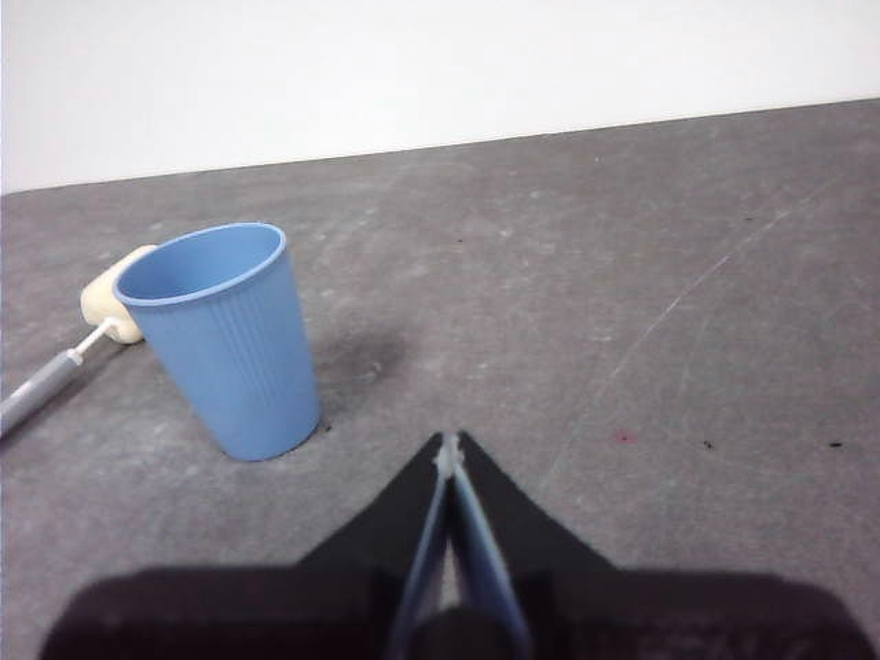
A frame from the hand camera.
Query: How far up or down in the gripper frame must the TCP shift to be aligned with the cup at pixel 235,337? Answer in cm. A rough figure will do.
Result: 3 cm down
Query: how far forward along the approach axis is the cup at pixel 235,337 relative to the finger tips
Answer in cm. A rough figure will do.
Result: 14 cm
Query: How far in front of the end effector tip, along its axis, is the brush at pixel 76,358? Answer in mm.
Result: 268 mm
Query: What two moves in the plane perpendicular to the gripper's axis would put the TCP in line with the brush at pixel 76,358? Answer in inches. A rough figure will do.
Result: 10 in left / 4 in down
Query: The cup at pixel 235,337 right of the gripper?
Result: no
